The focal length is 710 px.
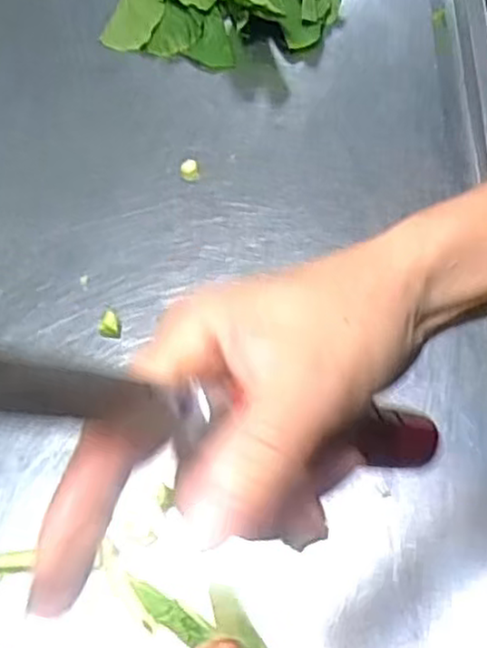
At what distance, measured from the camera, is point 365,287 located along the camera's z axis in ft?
0.70

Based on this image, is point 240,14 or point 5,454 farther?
point 240,14

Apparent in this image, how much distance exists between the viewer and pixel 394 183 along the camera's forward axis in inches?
24.08

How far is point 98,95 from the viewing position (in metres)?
0.70

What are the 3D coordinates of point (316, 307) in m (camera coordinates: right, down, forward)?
(0.022, -0.005, 0.207)

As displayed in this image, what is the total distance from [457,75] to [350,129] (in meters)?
0.14

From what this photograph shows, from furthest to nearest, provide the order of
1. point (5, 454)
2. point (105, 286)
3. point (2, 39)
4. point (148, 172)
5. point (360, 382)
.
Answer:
point (2, 39) → point (148, 172) → point (105, 286) → point (5, 454) → point (360, 382)

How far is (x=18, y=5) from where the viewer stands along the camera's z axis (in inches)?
32.34

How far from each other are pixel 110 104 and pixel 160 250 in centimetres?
19.4

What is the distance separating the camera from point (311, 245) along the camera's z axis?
22.80 inches

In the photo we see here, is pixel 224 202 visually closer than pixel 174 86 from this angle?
Yes

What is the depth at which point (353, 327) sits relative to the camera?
20.2cm

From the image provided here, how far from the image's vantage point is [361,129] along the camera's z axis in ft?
2.14

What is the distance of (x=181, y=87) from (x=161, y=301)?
25.7 centimetres

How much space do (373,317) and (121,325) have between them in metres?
0.38

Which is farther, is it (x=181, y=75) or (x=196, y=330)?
(x=181, y=75)

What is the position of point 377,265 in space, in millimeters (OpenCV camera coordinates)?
(43, -19, 221)

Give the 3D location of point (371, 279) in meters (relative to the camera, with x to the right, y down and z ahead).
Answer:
(0.040, -0.014, 0.216)

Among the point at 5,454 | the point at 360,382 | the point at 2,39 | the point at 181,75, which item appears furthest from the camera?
the point at 2,39

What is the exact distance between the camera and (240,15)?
27.87 inches

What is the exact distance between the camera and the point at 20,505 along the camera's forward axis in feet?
1.66

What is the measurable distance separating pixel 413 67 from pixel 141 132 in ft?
0.91
